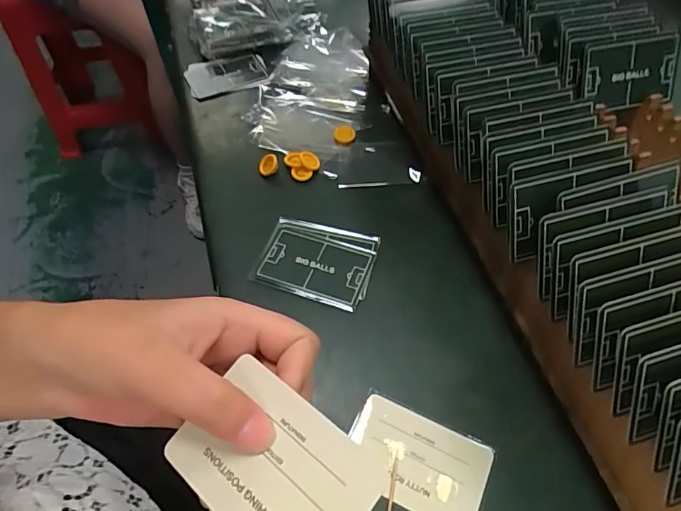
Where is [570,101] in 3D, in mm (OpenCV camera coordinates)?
(156, -104, 305)

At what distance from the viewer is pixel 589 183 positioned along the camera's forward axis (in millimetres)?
262

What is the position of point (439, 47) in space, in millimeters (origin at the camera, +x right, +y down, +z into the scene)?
(74, -154, 337)

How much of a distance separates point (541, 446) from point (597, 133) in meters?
0.200

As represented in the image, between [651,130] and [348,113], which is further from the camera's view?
[348,113]

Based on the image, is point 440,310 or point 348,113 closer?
point 440,310

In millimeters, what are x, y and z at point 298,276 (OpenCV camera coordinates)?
(-32, 17, 350)

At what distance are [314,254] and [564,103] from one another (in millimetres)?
209

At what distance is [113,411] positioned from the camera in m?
0.207

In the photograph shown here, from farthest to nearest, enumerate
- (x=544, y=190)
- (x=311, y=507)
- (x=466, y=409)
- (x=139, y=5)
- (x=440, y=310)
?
(x=139, y=5) > (x=440, y=310) > (x=466, y=409) > (x=544, y=190) > (x=311, y=507)

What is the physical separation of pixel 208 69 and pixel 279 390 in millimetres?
453

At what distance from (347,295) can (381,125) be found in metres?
0.200

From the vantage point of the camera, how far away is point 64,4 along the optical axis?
1139 millimetres

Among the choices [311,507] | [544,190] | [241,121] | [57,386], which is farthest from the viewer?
[241,121]

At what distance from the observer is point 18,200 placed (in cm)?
147.2

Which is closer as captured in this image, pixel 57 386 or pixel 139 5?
pixel 57 386

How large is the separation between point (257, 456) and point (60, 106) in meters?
1.553

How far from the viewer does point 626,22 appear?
1.157ft

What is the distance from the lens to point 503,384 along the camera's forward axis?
0.300m

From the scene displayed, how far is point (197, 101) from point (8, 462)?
365 mm

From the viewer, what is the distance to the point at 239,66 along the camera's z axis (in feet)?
1.712

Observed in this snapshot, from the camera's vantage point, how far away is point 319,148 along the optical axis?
0.433m

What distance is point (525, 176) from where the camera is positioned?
26.7 centimetres
